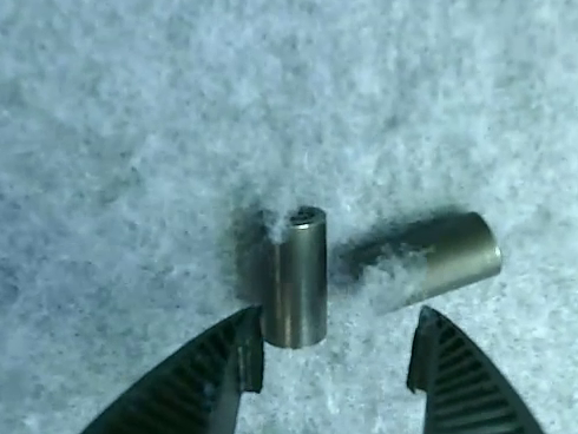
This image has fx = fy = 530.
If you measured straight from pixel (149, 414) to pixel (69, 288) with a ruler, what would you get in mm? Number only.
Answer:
65
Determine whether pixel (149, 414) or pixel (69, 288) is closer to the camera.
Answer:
pixel (149, 414)
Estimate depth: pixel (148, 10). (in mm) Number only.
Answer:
124
